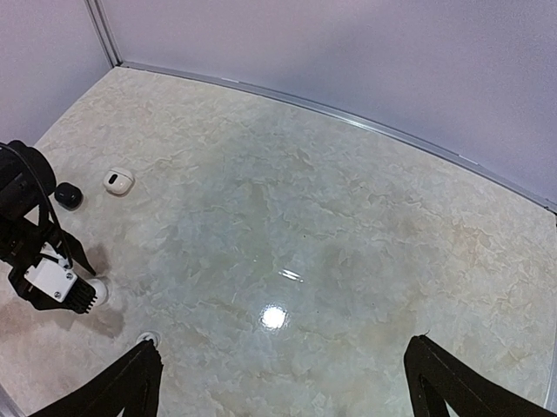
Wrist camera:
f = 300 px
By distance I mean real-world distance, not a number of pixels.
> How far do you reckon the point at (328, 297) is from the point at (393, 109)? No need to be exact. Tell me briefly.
About 356 millimeters, straight-line.
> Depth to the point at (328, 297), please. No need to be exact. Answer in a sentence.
I'd say 360 millimeters.
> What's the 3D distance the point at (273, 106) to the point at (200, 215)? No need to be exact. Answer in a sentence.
It's about 259 millimeters.
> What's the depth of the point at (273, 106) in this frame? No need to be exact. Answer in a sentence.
I'd say 544 millimeters.
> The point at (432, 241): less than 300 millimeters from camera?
No.
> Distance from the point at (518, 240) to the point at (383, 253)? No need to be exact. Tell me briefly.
Roughly 266 millimeters in a straight line.
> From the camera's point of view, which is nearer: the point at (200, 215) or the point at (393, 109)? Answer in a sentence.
The closer one is the point at (200, 215).
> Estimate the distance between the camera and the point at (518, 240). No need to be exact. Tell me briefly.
Roughly 392 millimeters.
